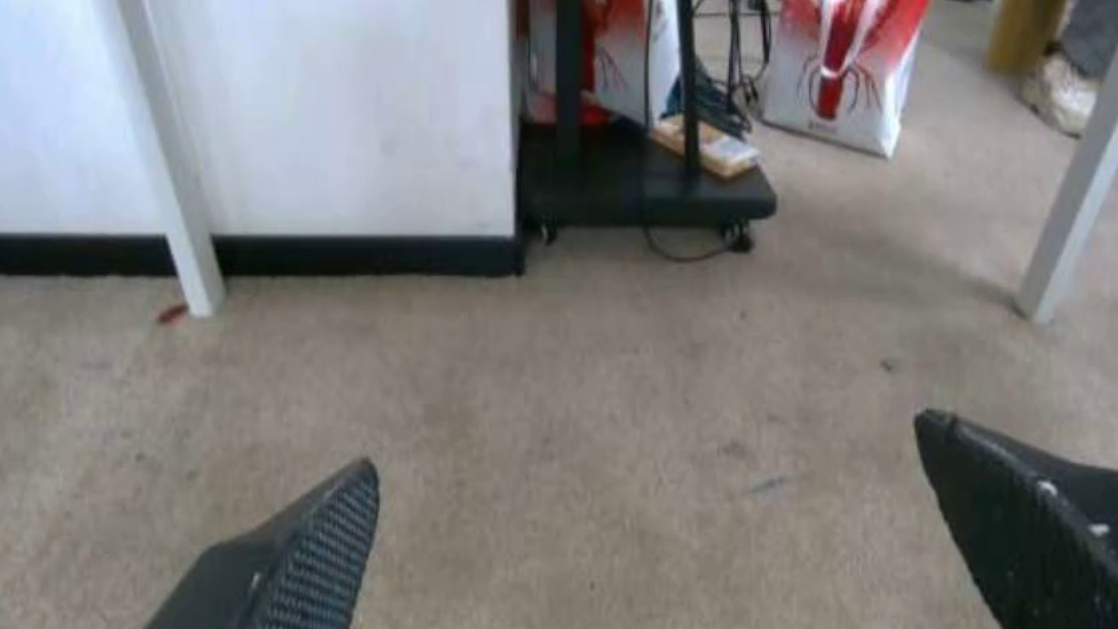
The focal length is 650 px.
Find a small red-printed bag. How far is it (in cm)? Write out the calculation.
Pixel: (849, 38)
Edge pixels: (775, 23), (914, 54)
Size in pixels = √((914 - 775)² + (54 - 23)²) = 142 px
Real size ≈ 28.3 cm
Depth = focal length × real size / size in pixels = 650 × 28.3 / 142 = 129.5 cm
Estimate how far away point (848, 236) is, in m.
1.123
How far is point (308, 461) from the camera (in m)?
0.700
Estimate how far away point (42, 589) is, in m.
0.578
